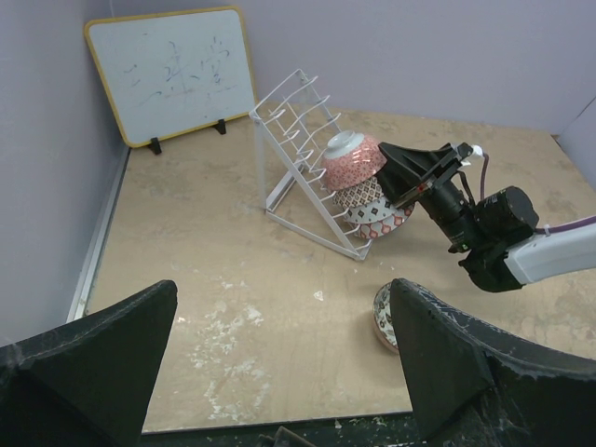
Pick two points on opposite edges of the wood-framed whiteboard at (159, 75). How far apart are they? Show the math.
True span ≈ 29.7 cm
Edges: (103, 86), (249, 58)
Apparent span = √((249 - 103)² + (86 - 58)²) = 149 px
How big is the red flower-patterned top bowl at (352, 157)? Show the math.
True span ≈ 9.0 cm
Edges: (322, 167), (378, 148)
Apparent span = √((378 - 322)² + (167 - 148)²) = 59 px
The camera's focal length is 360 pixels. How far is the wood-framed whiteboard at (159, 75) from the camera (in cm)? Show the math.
Depth = focal length × true span / apparent span = 360 × 29.7 / 149 = 71.8 cm
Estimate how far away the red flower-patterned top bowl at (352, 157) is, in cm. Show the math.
Depth = focal length × true span / apparent span = 360 × 9.0 / 59 = 54.9 cm
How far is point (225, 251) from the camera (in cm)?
60.7
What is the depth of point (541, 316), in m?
0.647
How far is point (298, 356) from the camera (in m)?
0.525
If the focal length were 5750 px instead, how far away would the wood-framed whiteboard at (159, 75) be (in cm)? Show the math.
Depth = focal length × true span / apparent span = 5750 × 29.7 / 149 = 1146.1 cm
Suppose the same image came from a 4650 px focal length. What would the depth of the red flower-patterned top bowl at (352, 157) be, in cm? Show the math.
Depth = focal length × true span / apparent span = 4650 × 9.0 / 59 = 709.3 cm
